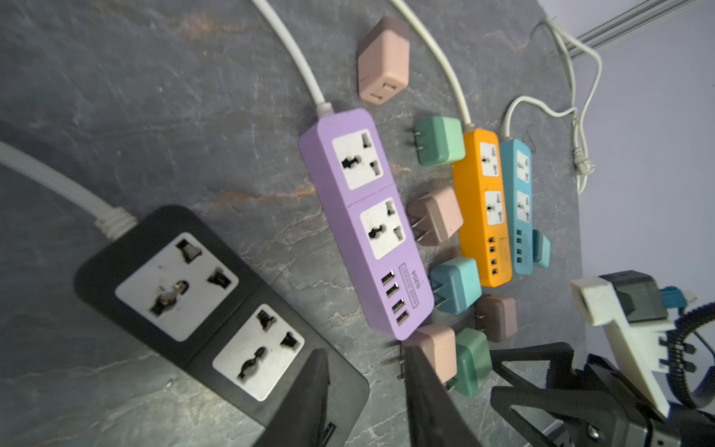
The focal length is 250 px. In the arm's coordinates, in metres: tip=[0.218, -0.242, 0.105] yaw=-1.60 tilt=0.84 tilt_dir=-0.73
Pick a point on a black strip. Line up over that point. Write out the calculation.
Black strip: at (174, 278)
Spot straight below the gripper: (296, 328)
Offset right in the picture ≈ -0.059 m
Offset up in the picture ≈ 0.029 m
Picture right, in the arm's axes = (cos(yaw), sin(yaw)) = (cos(-1.60), sin(-1.60)) = (-0.029, -1.000)
Picture up, in the arm's axes = (-sin(yaw), cos(yaw)) = (1.000, -0.029)
Move = offset right × picture right + offset up × picture up = -0.059 × (-0.029, -1.000) + 0.029 × (1.000, -0.029) = (0.031, 0.058) m
Target = tip + move = (0.218, -0.242) + (0.031, 0.058) = (0.249, -0.184) m
Length of the move = √(0.031² + 0.058²) = 0.066 m
Lined up to begin with (within 0.02 m)? 0.066 ≥ 0.02, so no
